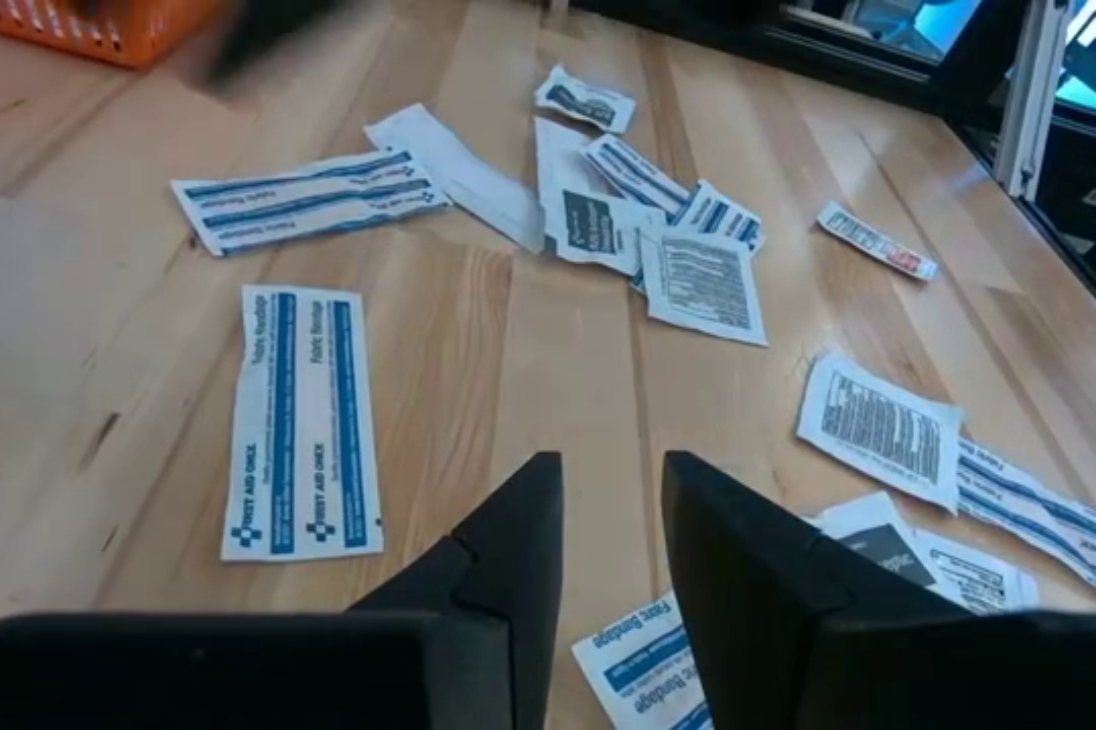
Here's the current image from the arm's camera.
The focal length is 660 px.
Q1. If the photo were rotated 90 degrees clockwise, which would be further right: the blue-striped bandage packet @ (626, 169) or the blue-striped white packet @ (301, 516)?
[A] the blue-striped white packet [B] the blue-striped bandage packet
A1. [B] the blue-striped bandage packet

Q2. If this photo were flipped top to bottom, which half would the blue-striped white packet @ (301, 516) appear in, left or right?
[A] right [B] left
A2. [B] left

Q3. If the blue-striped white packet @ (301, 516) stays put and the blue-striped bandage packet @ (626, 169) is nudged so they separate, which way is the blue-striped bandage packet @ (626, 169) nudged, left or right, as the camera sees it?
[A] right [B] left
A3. [A] right

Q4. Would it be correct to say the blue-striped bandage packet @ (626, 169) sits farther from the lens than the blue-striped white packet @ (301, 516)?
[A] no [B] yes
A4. [B] yes

